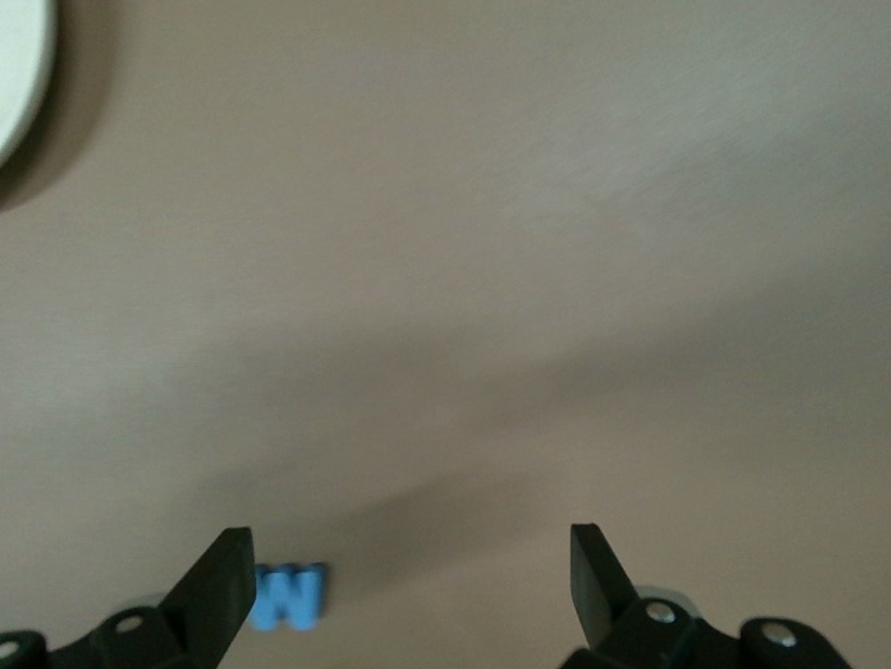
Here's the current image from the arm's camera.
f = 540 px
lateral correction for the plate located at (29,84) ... Left.
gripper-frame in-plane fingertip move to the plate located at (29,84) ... 6.6 inches left / 6.3 inches up.
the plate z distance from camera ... 9.0 inches.
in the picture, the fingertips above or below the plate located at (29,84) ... Below.
